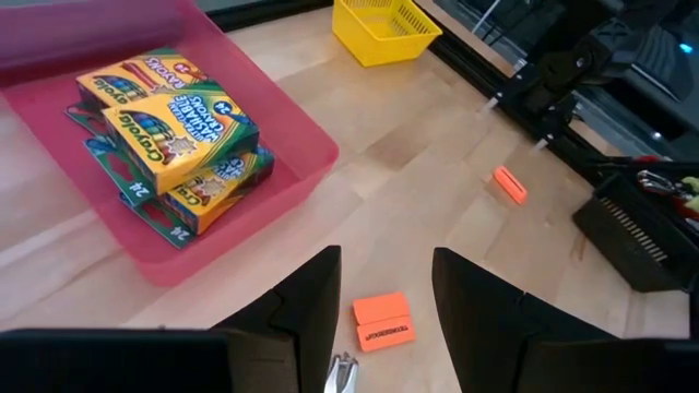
side offset from the jaws to the shallow pink plastic bin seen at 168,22: left: 8.2 inches
side offset from the jaws to the yellow-and-green crayon box seen at 182,129: left: 5.9 inches
the printed orange eraser seen at 384,333 depth along approach from the fingertips: 5.8 inches
fingers to the yellow-and-green crayon box seen at 182,129 forward along the gripper's pointing direction: 7.6 inches
forward gap from the fingertips along the gripper's axis to the shallow pink plastic bin: 12.5 inches
